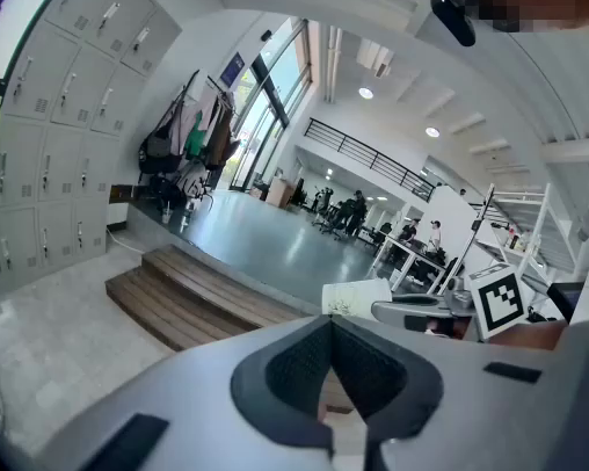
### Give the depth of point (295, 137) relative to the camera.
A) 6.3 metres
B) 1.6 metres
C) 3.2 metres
A

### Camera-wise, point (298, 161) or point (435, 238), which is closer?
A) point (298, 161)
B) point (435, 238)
B

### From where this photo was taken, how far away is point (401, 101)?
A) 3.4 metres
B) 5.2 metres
B

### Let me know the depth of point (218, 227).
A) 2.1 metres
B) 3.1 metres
A

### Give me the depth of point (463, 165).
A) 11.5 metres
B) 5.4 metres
B

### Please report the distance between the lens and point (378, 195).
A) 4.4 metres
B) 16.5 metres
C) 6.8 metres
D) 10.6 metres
C

